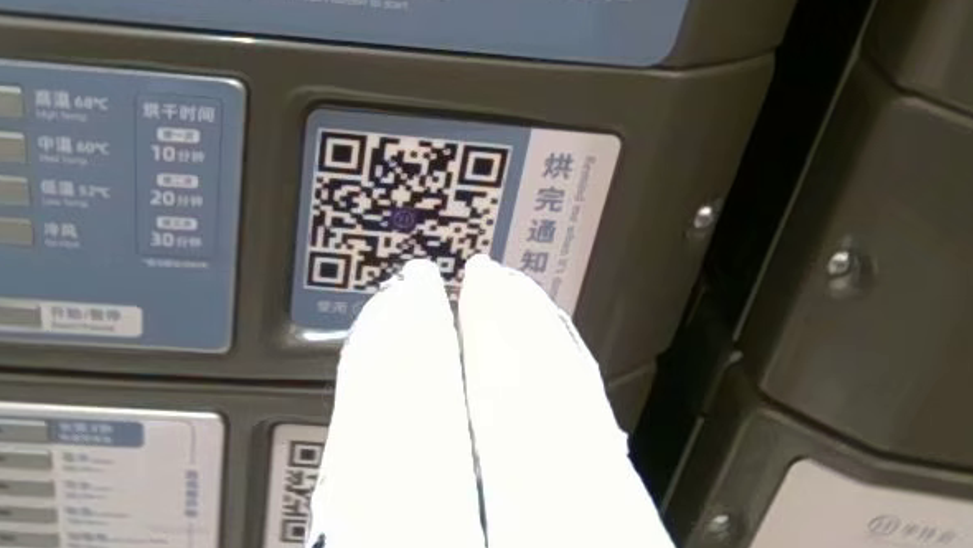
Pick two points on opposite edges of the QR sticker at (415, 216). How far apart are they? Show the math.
Actual span ≈ 6.2 cm
Edge pixels: (311, 208), (499, 224)
Span in the image = √((499 - 311)² + (224 - 208)²) = 189 px
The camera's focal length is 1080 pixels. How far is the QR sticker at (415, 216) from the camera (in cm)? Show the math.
Depth = focal length · actual span / span in the image = 1080 · 6.2 / 189 = 35.4 cm
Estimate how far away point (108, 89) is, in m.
0.313
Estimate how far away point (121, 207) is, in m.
0.338
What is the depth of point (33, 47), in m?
0.305
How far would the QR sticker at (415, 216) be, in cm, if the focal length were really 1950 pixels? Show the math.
Depth = focal length · actual span / span in the image = 1950 · 6.2 / 189 = 64.0 cm
